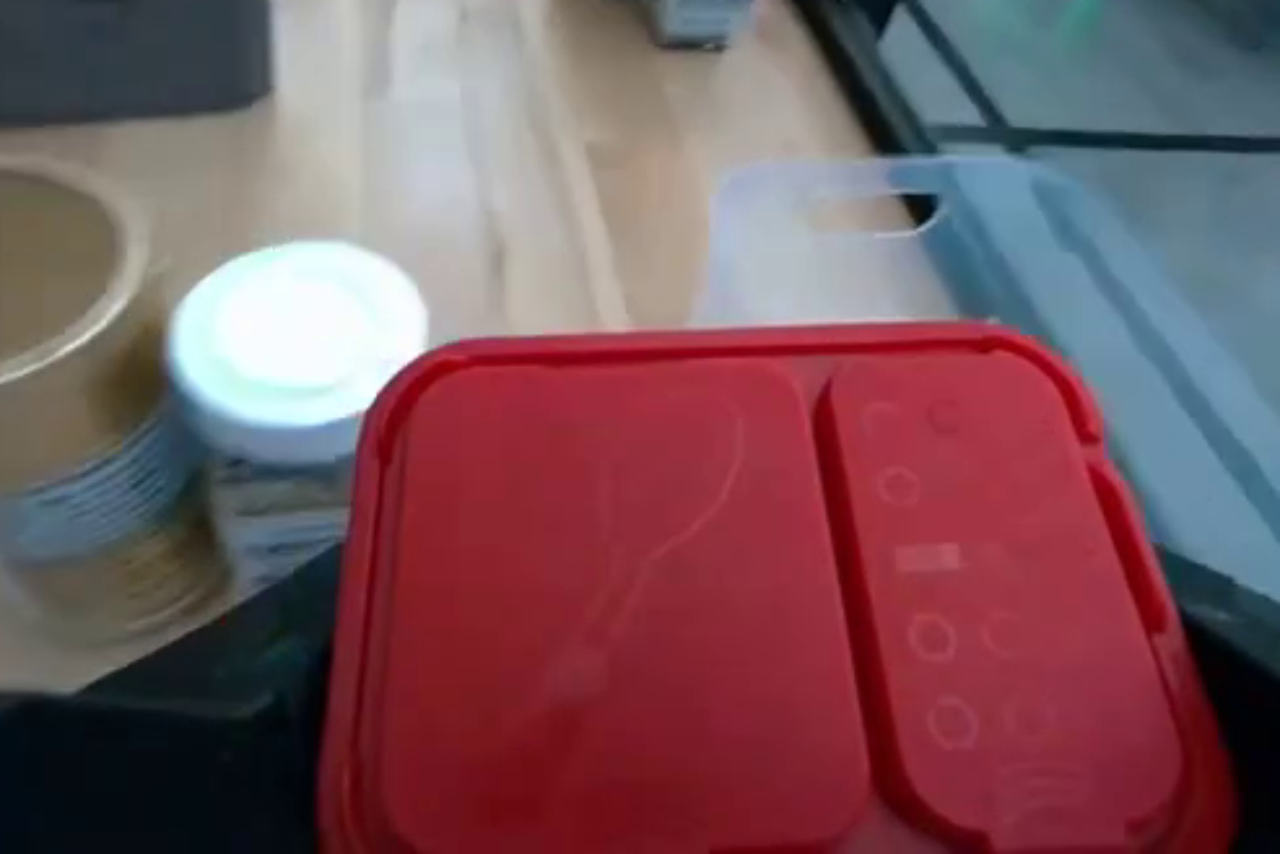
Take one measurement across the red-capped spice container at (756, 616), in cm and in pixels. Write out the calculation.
Real size ≈ 6.4 cm
Edges: (344, 589), (1164, 589)
Size in pixels = 1164 − 344 = 820 px
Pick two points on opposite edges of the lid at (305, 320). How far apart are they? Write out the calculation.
Real size ≈ 4.8 cm
Edges: (216, 448), (356, 248)
Size in pixels = √((356 − 216)² + (448 − 248)²) = 244 px
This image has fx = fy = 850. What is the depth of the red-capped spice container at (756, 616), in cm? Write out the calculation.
Distance = focal length × real size / size in pixels = 850 × 6.4 / 820 = 6.6 cm
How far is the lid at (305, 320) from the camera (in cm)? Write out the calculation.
Distance = focal length × real size / size in pixels = 850 × 4.8 / 244 = 16.7 cm
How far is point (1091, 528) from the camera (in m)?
0.07
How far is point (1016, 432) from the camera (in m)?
0.07
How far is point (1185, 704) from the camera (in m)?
0.06
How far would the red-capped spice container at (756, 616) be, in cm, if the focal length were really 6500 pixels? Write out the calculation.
Distance = focal length × real size / size in pixels = 6500 × 6.4 / 820 = 50.7 cm
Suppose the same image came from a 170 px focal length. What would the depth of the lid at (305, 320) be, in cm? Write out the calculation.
Distance = focal length × real size / size in pixels = 170 × 4.8 / 244 = 3.3 cm
